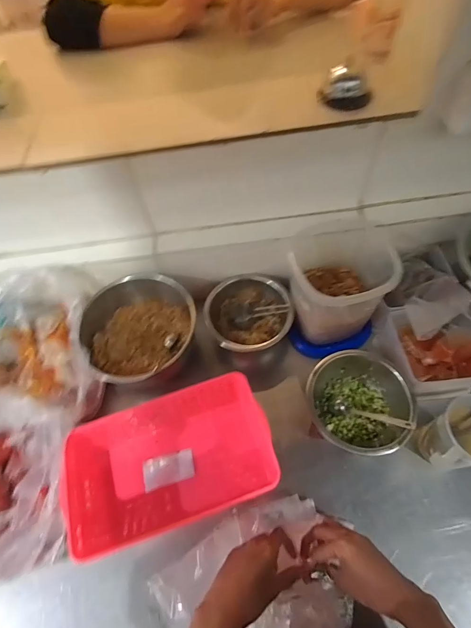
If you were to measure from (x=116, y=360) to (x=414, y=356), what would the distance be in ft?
1.79

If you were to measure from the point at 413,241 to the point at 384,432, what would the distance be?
1.224ft

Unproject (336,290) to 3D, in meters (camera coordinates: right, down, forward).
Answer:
(0.197, -0.047, 0.649)

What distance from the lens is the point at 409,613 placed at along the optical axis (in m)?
0.36

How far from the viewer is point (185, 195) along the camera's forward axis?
0.62 meters

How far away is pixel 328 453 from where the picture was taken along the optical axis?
584 millimetres

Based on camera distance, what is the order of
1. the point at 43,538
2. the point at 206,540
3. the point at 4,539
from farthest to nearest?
the point at 206,540 → the point at 43,538 → the point at 4,539

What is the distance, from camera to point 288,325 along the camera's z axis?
624 millimetres

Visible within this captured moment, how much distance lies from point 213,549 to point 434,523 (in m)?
0.34

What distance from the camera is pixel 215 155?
58.9 cm

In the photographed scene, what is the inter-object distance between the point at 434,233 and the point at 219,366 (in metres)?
0.51

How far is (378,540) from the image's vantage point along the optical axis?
52.9 cm

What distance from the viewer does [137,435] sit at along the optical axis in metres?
0.57

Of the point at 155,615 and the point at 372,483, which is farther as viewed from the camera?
the point at 372,483

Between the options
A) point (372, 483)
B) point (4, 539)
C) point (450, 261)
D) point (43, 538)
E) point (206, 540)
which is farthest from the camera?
point (450, 261)

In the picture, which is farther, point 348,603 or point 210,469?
point 210,469

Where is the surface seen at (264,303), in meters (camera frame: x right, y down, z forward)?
(0.062, -0.023, 0.704)

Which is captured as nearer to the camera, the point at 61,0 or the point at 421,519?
the point at 421,519

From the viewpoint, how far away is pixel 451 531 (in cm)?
50.9

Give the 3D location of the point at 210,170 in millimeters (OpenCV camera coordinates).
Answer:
(-44, -261, 603)

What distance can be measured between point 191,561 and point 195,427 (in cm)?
18.8

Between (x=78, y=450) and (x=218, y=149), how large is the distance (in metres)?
0.54

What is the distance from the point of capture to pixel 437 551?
50.4 centimetres
